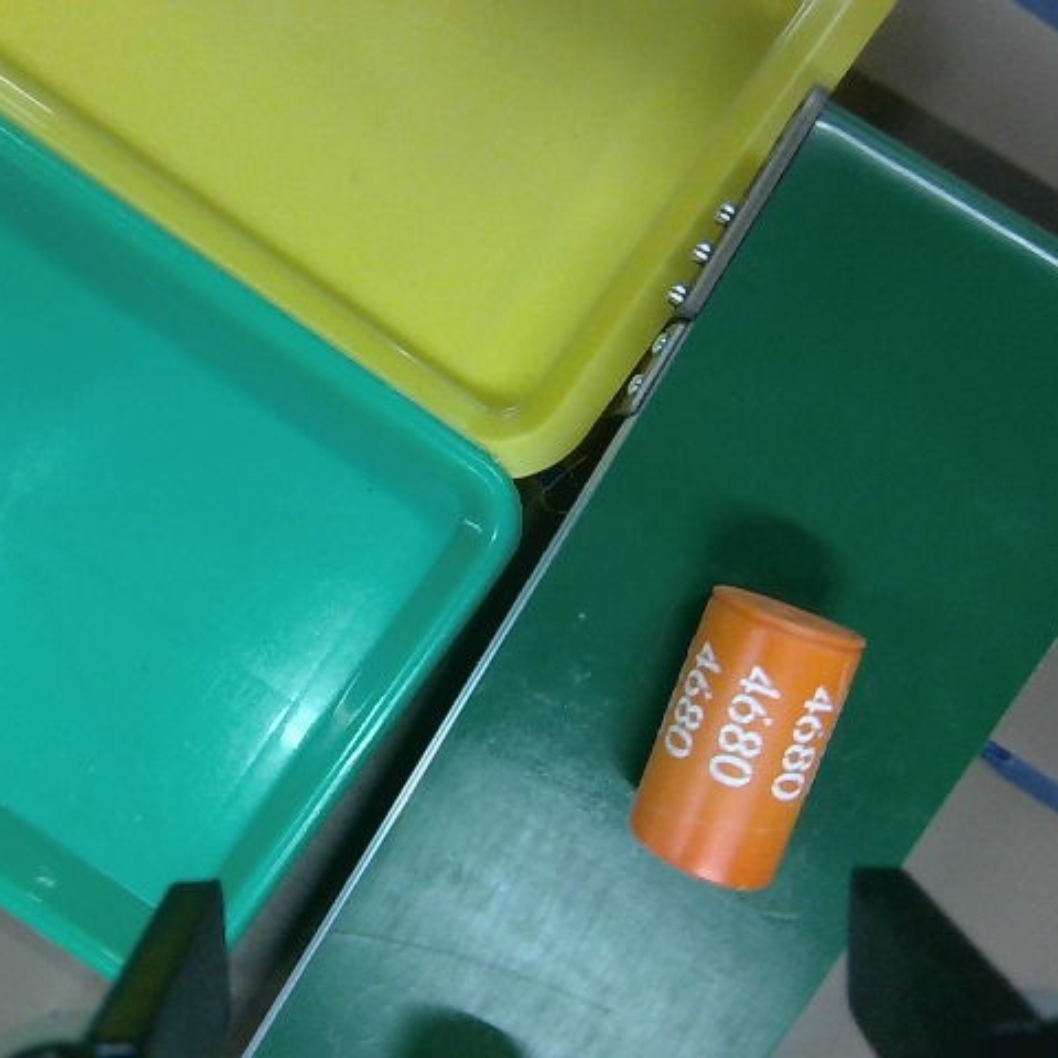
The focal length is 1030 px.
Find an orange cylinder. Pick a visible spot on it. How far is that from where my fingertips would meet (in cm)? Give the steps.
Where the fingertips would meet: pixel (529, 898), depth ≈ 16.0 cm
Orange cylinder: pixel (770, 666), depth ≈ 29.2 cm
Forward = object depth - fingertip depth = 29.2 - 16.0 = 13.2 cm
Right of the fingertips ≈ 7.8 cm
Down from the fingertips ≈ -1.8 cm
Total distance = sqrt(forward^2 + right^2 + down^2) = sqrt(13.2^2 + 7.8^2 + (-1.8)^2) = 15.4 cm
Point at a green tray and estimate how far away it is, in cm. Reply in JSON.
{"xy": [109, 560], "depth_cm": 39.9}
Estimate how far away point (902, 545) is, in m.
0.322
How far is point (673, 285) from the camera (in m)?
0.325
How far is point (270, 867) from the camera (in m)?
0.386
